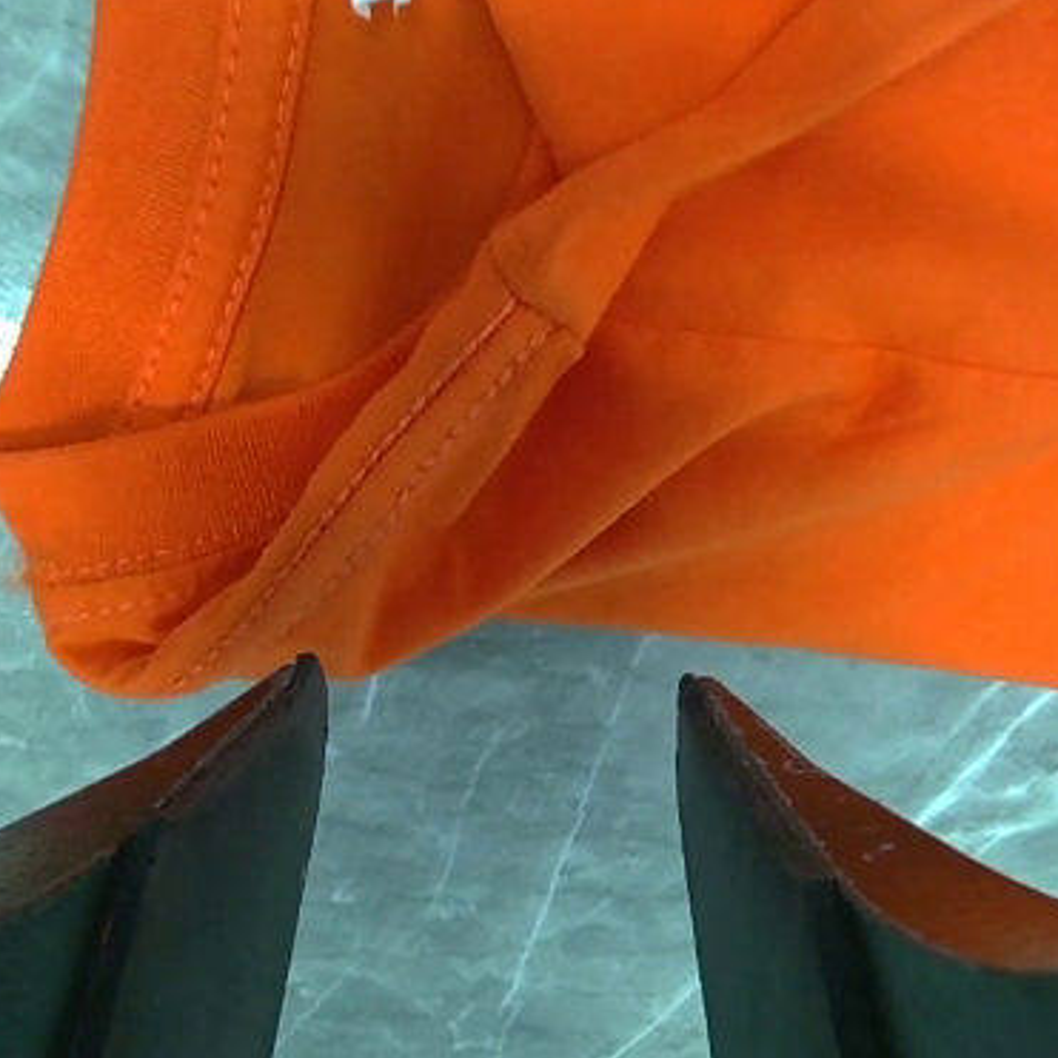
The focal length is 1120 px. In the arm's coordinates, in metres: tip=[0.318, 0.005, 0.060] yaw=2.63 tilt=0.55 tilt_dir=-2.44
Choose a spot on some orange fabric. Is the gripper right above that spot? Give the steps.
Orange fabric: pixel (931, 269)
Where the gripper would land: (471, 616)
Gap right in the image ≈ 0.072 m
Gap up in the image ≈ 0.052 m
Image right, in the arm's axes = (cos(yaw), sin(yaw)) = (cos(2.63), sin(2.63)) = (-0.872, 0.490)
Image up, in the arm's axes = (-sin(yaw), cos(yaw)) = (-0.490, -0.872)
Move = gap right * image right + gap up * image up = 0.072 * (-0.872, 0.490) + 0.052 * (-0.490, -0.872) = (-0.088, -0.010) m
Goal = tip + move = (0.318, 0.005) + (-0.088, -0.010) = (0.230, -0.005) m
Distance to move = sqrt((-0.088)^2 + (-0.010)^2) = 0.089 m
Lined up (within 0.02 m)? 0.089 >= 0.02, so no
